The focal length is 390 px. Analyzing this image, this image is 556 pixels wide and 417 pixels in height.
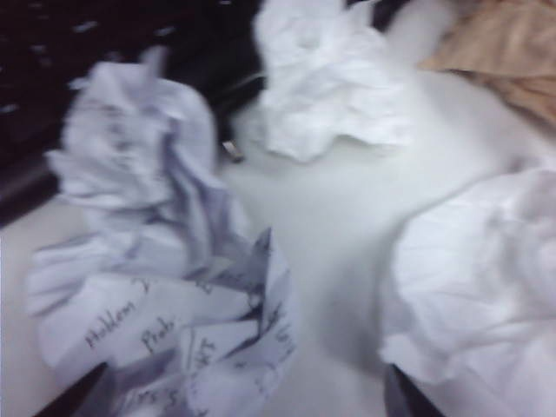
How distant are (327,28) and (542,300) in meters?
0.138

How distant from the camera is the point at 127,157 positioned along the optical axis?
12.4cm

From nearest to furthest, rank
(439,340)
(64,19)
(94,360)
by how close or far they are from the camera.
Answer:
(94,360)
(439,340)
(64,19)

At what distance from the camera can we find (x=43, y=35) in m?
0.175

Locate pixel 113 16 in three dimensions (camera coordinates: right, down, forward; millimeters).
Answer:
(-78, -88, 180)

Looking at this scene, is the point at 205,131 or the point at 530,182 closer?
the point at 205,131

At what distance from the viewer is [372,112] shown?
17.2cm

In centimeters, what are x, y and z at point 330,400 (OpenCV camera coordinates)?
(1.6, 6.7, 13.9)

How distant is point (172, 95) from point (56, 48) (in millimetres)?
86

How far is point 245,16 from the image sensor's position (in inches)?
7.37

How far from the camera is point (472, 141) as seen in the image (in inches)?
6.90

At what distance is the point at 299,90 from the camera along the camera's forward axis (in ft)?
0.524

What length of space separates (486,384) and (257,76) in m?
0.156

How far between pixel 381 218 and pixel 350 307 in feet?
0.126

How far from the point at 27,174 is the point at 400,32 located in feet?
0.585

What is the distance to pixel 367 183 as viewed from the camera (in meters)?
0.167

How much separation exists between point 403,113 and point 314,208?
0.203 feet

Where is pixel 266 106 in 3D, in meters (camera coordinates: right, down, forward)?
(-0.008, -0.042, 0.160)

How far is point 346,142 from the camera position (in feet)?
0.567

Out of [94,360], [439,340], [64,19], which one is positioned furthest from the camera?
[64,19]

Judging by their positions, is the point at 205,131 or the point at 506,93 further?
the point at 506,93

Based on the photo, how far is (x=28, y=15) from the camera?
0.585 feet
